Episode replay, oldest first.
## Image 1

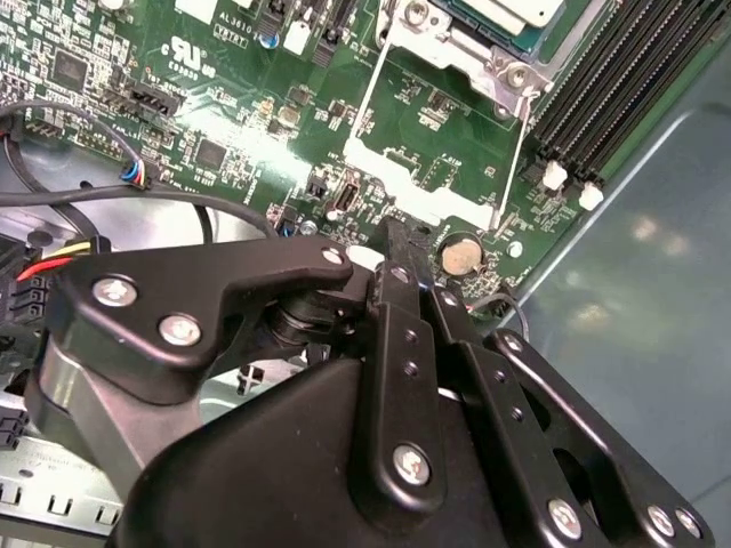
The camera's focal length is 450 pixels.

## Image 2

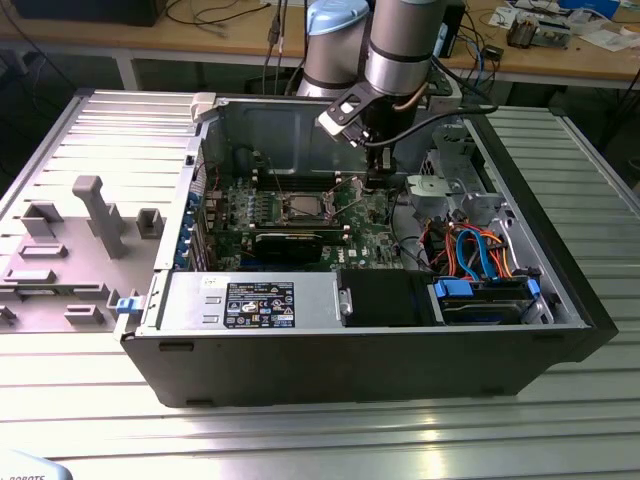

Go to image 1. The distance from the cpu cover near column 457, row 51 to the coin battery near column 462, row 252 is 8.9 centimetres.
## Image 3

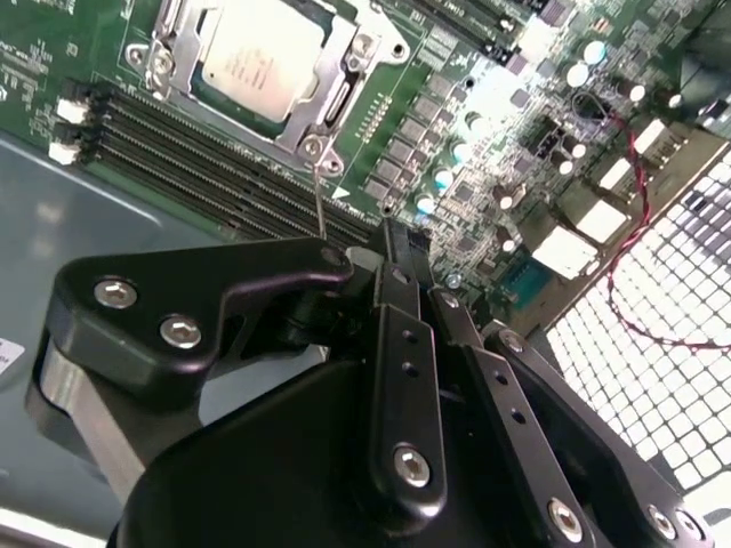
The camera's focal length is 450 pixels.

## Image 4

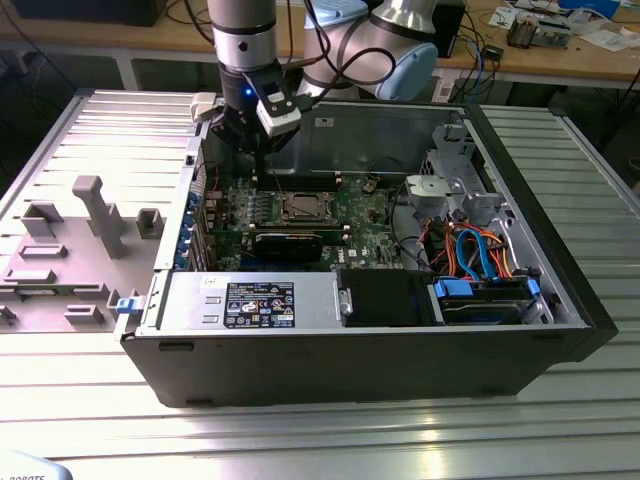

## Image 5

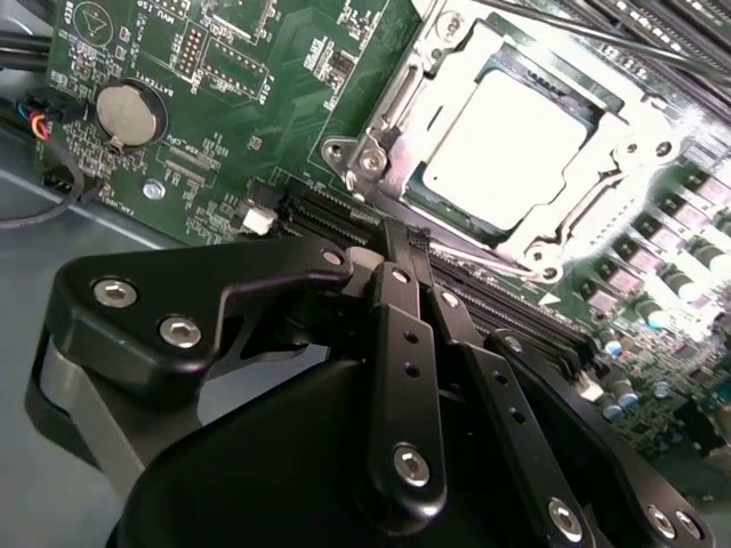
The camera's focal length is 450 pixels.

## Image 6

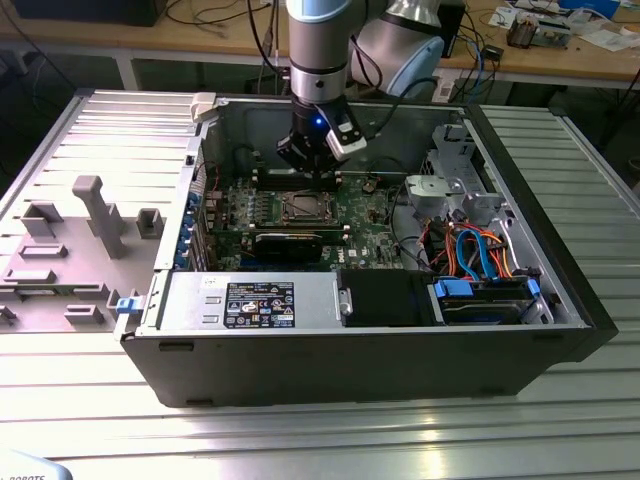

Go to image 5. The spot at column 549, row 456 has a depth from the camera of 7.8 centimetres.
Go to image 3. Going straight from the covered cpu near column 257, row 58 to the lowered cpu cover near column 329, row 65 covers 2.9 centimetres.
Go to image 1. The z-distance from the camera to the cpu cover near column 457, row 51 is 16.6 centimetres.
